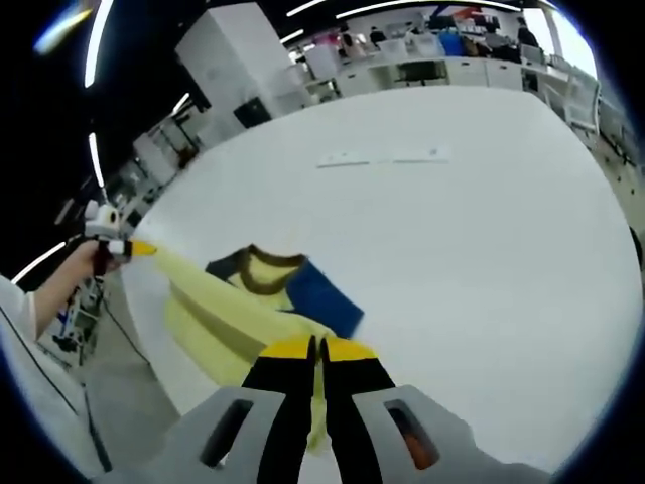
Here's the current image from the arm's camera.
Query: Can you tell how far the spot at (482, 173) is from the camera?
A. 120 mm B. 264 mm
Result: B. 264 mm
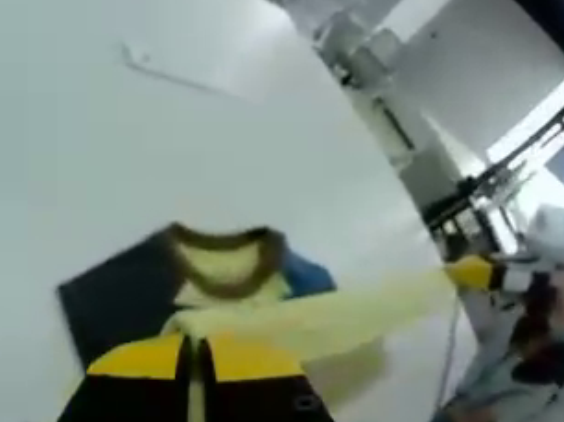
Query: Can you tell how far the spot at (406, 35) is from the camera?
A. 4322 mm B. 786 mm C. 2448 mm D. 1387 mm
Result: A. 4322 mm
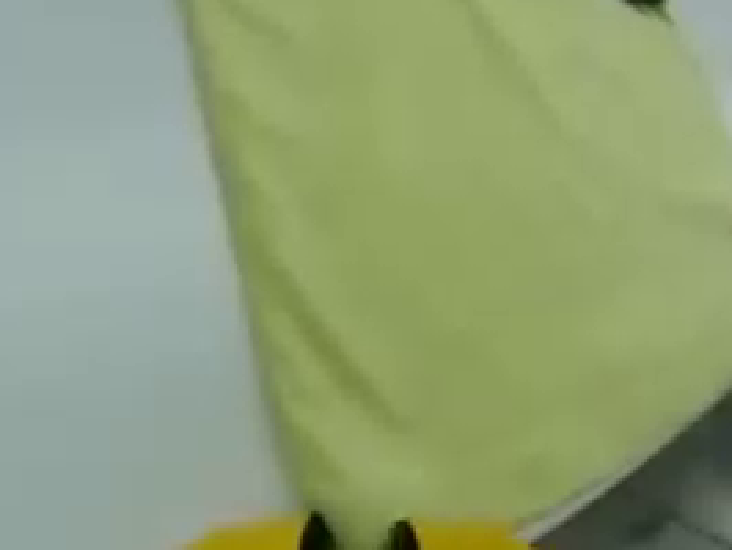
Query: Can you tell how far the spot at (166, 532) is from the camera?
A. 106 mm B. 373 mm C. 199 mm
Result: A. 106 mm
